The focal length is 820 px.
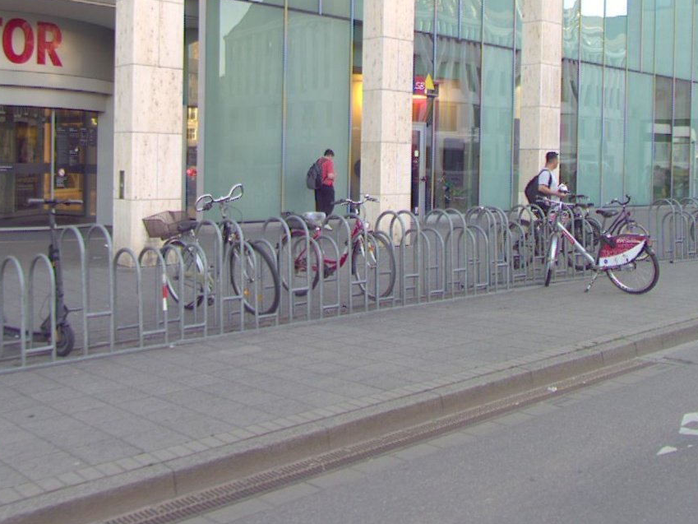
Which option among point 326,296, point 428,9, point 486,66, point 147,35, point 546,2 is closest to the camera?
point 326,296

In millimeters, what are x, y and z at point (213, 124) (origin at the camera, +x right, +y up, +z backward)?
(-2703, 2617, -15873)

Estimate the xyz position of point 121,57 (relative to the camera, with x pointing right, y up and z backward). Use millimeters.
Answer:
(-3208, 2750, -11049)

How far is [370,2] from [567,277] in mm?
6266

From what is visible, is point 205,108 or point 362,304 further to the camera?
point 205,108

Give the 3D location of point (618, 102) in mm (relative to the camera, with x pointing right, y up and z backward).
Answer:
(8686, 5015, -27102)

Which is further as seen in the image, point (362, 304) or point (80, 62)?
point (80, 62)

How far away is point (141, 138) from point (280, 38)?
661 centimetres

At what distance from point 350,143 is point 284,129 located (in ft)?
6.46

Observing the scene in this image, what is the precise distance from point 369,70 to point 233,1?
3.45m

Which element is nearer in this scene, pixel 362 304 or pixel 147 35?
pixel 362 304

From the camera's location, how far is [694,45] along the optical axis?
30652mm

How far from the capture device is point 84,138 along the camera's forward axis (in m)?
16.7

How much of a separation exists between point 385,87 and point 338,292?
6.02 meters

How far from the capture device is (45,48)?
15.2 m

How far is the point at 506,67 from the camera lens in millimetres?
22661

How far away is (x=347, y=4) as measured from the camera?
18.1 metres

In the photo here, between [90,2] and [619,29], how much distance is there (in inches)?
725

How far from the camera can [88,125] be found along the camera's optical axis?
16.9 metres

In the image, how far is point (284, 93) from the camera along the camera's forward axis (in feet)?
55.9

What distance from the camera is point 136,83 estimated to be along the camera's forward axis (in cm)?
1095

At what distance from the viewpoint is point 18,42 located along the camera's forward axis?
48.8 feet

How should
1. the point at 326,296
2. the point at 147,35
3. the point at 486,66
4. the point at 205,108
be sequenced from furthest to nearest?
1. the point at 486,66
2. the point at 205,108
3. the point at 147,35
4. the point at 326,296
